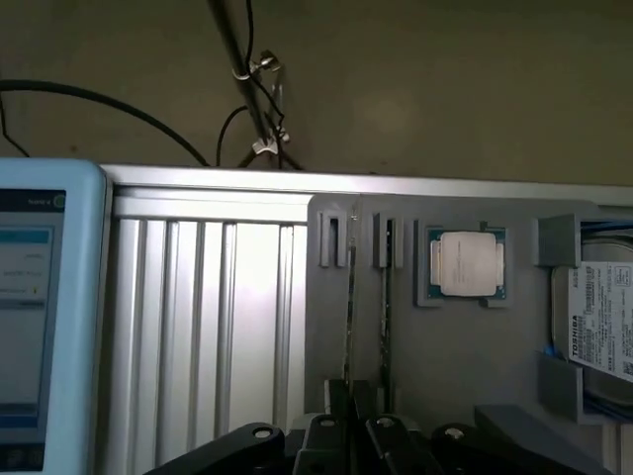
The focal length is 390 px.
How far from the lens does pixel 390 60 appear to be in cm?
117.2

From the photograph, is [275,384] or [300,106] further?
[300,106]

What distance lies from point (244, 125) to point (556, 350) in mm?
1030

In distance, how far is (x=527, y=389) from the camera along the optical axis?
0.873 feet

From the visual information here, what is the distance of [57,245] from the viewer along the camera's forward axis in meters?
0.234

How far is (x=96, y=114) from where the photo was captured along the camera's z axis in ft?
3.694

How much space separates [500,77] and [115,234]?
4.135 ft

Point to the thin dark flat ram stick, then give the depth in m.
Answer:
(350, 295), 0.263 m

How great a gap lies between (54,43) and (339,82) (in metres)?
0.851

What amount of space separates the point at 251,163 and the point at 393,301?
632 millimetres

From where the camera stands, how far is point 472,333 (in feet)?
0.873

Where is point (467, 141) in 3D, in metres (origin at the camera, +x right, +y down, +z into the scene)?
(0.456, -0.303, 1.165)

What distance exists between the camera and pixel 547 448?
206 mm

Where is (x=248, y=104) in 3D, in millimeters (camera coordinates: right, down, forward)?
(-93, -190, 536)

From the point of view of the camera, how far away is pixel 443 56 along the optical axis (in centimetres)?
118.1

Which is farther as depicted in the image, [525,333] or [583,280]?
[525,333]

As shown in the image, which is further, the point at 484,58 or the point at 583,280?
the point at 484,58

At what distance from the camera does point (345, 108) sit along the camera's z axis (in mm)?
1155

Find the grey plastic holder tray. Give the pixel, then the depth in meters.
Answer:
[455, 356], 0.265 meters
